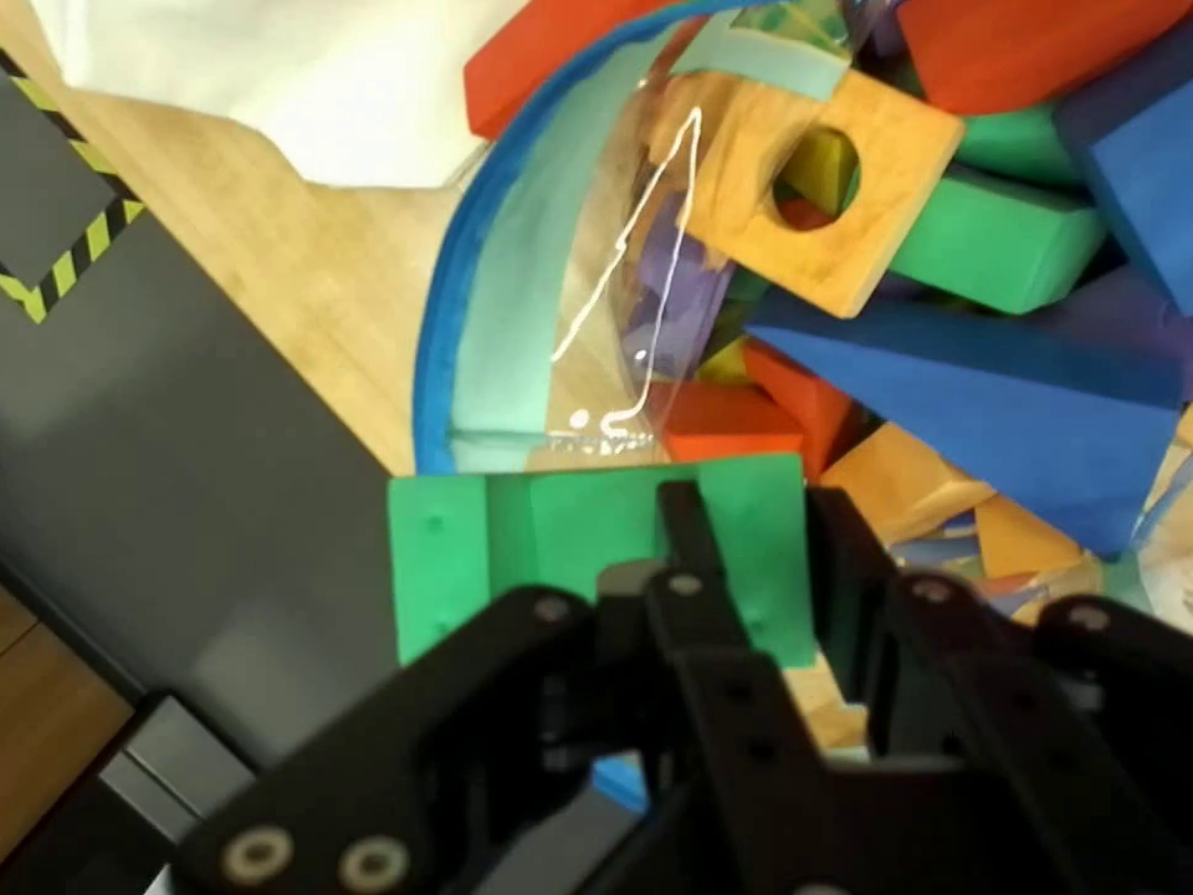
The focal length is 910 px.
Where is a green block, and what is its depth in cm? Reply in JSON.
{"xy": [1005, 238], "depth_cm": 31.3}
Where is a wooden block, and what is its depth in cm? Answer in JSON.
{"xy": [828, 262], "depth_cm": 32.3}
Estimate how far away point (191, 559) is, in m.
2.21
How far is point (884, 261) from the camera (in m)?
0.32
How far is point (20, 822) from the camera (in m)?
2.08
